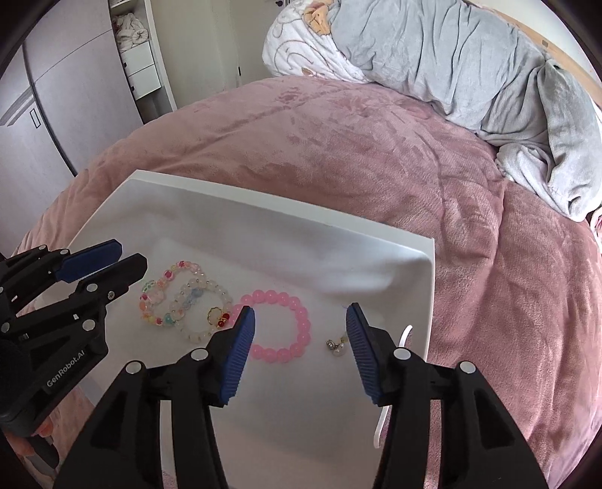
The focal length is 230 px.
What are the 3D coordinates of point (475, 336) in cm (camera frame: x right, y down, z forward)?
(17.3, 8.6, 17.0)

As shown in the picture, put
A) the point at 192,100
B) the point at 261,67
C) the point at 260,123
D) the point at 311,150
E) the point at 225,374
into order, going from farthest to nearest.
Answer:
the point at 192,100 → the point at 261,67 → the point at 260,123 → the point at 311,150 → the point at 225,374

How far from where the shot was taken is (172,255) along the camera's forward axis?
0.242 m

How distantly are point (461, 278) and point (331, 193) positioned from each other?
194 millimetres

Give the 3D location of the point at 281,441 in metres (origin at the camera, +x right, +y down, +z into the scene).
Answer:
(-0.016, 0.159, 0.143)

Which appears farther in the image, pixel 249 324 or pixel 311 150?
pixel 311 150

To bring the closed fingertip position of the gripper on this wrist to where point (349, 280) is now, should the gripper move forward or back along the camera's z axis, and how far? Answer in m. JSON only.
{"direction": "forward", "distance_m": 0.053}

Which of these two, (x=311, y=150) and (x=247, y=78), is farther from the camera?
(x=247, y=78)

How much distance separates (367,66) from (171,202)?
0.625m

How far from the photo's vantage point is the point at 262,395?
167mm

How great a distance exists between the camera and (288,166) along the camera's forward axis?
32.4 cm

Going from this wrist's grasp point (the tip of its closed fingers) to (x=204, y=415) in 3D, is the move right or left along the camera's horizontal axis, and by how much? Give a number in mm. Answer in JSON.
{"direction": "left", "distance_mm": 28}

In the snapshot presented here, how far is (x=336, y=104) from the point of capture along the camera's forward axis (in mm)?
448

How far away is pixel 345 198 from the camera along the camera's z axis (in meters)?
0.295

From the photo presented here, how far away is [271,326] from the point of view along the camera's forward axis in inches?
7.90

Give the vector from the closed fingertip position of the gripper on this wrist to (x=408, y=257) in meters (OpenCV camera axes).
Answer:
(0.068, -0.032, 0.009)

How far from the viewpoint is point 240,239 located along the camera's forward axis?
19.5cm

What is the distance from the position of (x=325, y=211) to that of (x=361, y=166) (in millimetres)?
217

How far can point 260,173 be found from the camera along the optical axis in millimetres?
315

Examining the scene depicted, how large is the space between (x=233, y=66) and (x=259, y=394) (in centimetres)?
258.2

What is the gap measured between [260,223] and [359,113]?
1.347ft

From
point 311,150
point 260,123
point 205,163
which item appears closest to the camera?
point 205,163

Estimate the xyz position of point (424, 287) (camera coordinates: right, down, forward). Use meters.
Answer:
(0.075, 0.023, 0.126)

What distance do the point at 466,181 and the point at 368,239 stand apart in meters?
0.310

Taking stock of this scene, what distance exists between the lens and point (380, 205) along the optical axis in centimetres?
28.6

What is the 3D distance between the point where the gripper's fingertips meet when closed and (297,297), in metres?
0.086

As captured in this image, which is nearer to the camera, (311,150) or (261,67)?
(311,150)
